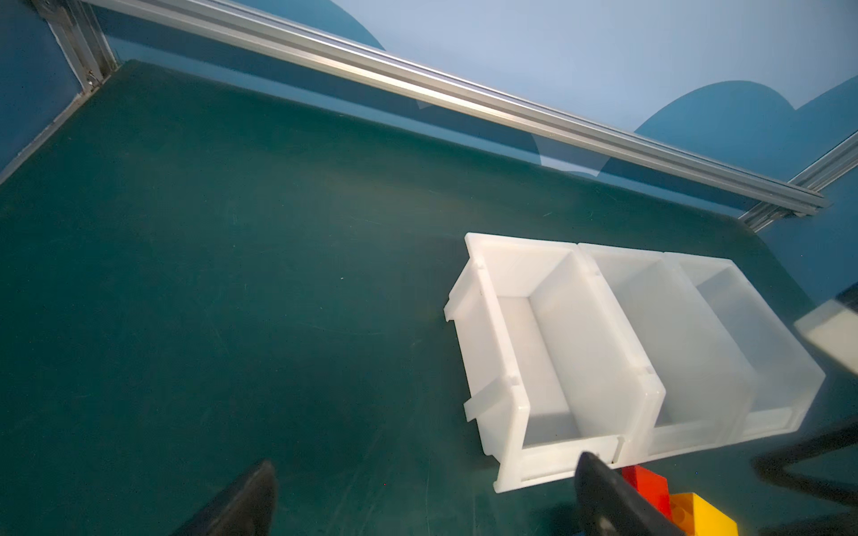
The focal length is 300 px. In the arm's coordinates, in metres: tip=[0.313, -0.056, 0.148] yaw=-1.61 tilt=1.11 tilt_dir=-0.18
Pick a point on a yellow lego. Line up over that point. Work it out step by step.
Yellow lego: at (698, 518)
Spot straight below the gripper: (365, 493)
Error right in the image ≈ 0.254 m
Error up in the image ≈ -0.016 m
Image right, in the arm's axes = (cos(yaw), sin(yaw)) = (cos(-1.61), sin(-1.61)) = (-0.039, -0.999)
Image up, in the arm's axes = (-sin(yaw), cos(yaw)) = (0.999, -0.039)
Move = error right * image right + error up * image up = 0.254 * (-0.039, -0.999) + (-0.016) * (0.999, -0.039) = (-0.026, -0.253) m
New position = tip + move = (0.313, -0.056) + (-0.026, -0.253) = (0.287, -0.309) m
Distance to move = sqrt((-0.026)^2 + (-0.253)^2) = 0.254 m
Lined up before moving (within 0.02 m)? 0.254 >= 0.02, so no
